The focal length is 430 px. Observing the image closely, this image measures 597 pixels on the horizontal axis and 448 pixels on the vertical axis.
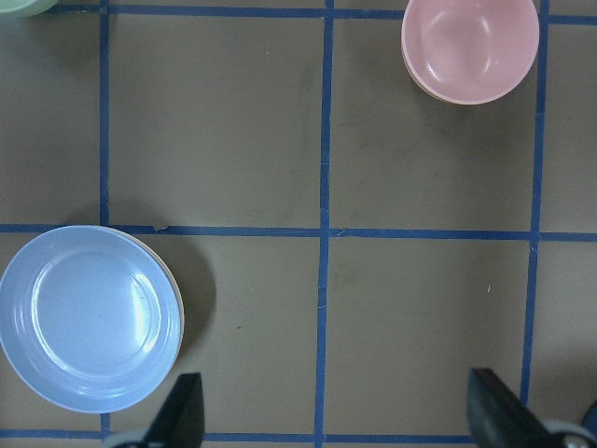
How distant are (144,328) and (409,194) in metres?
0.334

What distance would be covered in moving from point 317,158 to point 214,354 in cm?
25.3

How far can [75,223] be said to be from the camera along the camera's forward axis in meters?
0.488

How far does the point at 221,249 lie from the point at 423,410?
296 mm

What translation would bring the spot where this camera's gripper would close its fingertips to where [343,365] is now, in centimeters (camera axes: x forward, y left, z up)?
(33.6, -3.8, -10.4)

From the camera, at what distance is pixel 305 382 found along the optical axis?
1.635ft

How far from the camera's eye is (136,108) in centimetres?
48.0

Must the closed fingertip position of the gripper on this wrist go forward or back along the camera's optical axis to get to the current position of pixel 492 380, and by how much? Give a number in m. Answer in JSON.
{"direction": "back", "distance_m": 0.026}

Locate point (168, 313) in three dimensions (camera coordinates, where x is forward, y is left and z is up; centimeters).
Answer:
(48.6, 14.8, -10.0)

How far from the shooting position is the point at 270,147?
0.483m

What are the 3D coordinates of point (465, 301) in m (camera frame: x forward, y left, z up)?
(0.494, -0.188, -0.088)

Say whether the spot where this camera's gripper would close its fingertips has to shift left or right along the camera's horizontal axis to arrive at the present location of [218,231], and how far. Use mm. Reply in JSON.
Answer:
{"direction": "left", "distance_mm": 104}

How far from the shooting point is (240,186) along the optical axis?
1.594 feet

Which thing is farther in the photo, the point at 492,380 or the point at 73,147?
the point at 73,147

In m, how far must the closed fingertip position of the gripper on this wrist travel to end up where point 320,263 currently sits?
0.331

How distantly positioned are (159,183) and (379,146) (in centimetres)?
24.8

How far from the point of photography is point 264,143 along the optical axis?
0.483 metres

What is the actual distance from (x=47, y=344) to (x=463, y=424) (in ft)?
1.588

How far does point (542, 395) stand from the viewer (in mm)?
503

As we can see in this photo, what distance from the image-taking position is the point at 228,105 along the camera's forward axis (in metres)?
0.480

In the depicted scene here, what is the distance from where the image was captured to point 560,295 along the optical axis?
0.496m

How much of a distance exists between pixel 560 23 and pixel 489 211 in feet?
0.726

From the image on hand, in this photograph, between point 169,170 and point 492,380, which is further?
point 169,170

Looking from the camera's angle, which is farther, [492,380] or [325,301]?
[325,301]

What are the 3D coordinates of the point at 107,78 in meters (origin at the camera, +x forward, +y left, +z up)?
(0.477, 0.212, 0.160)
